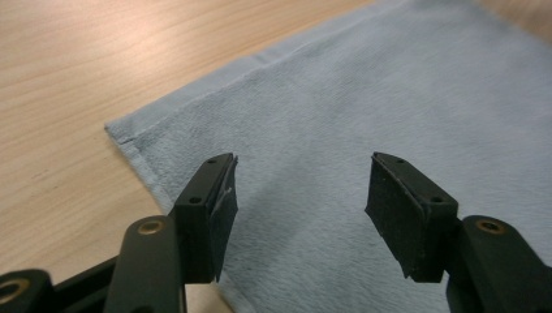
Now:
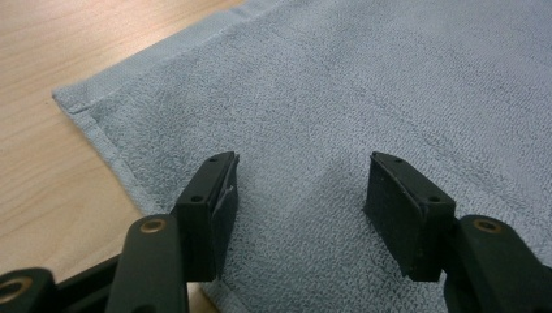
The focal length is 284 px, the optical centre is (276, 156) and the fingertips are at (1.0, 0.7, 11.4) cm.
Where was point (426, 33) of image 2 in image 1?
[416, 89]
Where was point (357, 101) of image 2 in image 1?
[356, 147]
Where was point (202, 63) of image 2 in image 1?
[227, 104]
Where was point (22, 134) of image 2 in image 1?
[77, 165]
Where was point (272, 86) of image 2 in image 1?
[286, 130]
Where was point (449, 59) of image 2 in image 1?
[434, 114]
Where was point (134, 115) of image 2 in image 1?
[171, 148]
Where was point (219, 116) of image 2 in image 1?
[241, 153]
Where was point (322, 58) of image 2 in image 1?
[328, 107]
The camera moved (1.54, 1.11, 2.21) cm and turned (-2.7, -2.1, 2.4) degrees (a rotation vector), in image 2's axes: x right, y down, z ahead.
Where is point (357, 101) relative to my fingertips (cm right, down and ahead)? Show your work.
Same point in image 1: (356, 147)
Lens distortion: small
Corrected for the turn = (356, 147) rotated by (2.7, 2.1, -2.4) degrees = (367, 130)
Disparity in y = 130 - 101 = 29 px
Pixels from centre = 130 - 156 = -26 px
Depth = (focal length * move down - pixels from centre * move ahead) / disparity = (284 * 1.11 - (-26) * 2.21) / 29 = (315.24 - (-57.46)) / 29 = 372.7 / 29 = 12.9 cm
Right of the camera = (x - centre x) * depth / focal length = (357 - 276) * 12.9 / 284 = 3.7 cm
Down from the camera = (y - centre y) * depth / focal length = (101 - 156) * 12.9 / 284 = -2.5 cm
Offset = (right, down, depth) - fingertips = (3.7, -2.5, 12.9) - (1.0, 0.7, 11.4) = (2.7, -3.2, 1.5) cm
Is that point where the fingertips would close? no
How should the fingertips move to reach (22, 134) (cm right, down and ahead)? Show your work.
Same point in image 1: (77, 165)
Lens distortion: small
Corrected for the turn = (77, 165) rotated by (2.7, 2.1, -2.4) degrees = (93, 159)
Disparity in x = 93 - 22 = 71 px
Pixels from centre = 93 - 276 = -183 px
Depth = (focal length * move right - pixels from centre * move ahead) / disparity = (284 * 1.54 - (-183) * 2.21) / 71 = (437.36 - (-404.43)) / 71 = 841.79 / 71 = 11.9 cm
Right of the camera = (x - centre x) * depth / focal length = (22 - 276) * 11.9 / 284 = -10.6 cm
Down from the camera = (y - centre y) * depth / focal length = (134 - 156) * 11.9 / 284 = -0.9 cm
Offset = (right, down, depth) - fingertips = (-10.6, -0.9, 11.9) - (1.0, 0.7, 11.4) = (-11.6, -1.6, 0.5) cm
Is that point where the fingertips would close? no
